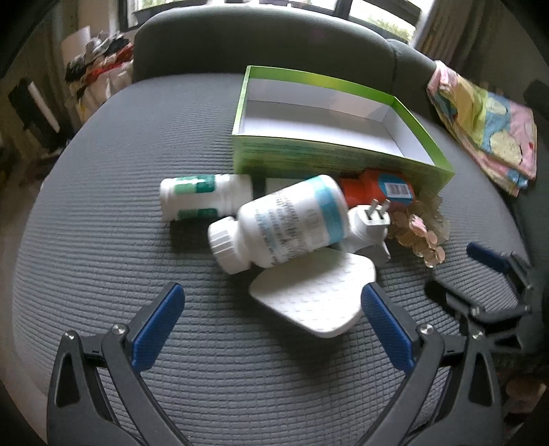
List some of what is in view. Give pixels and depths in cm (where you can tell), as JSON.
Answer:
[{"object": "green label", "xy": [205, 184], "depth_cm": 17.3}, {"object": "beige flower clip", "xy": [419, 233], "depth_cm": 18.8}, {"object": "folded colourful cloth", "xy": [487, 127]}, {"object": "empty green box", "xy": [329, 158], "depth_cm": 19.3}, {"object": "grey cushion", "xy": [154, 144], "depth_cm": 24.5}, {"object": "white plug adapter", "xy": [369, 226], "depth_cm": 15.5}]

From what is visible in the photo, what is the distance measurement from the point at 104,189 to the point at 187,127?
150 mm

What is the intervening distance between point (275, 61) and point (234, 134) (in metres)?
0.457

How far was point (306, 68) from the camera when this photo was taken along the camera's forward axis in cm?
46.1

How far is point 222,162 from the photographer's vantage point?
0.240 metres

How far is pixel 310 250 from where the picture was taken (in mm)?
148

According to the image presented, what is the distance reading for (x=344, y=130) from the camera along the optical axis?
1.044 ft

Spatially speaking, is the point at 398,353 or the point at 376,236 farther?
the point at 376,236

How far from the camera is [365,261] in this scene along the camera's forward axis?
139 millimetres

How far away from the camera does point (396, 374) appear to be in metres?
0.132

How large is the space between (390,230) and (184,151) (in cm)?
26.4

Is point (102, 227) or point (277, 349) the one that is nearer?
point (277, 349)

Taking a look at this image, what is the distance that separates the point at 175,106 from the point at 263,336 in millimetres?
373

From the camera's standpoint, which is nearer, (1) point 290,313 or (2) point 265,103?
(1) point 290,313

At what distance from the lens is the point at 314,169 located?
206 millimetres

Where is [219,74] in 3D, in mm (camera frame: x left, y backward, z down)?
(135, -404, -361)

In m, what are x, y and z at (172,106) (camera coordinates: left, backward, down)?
(0.182, -0.301, -0.208)

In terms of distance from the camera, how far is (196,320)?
0.478 feet
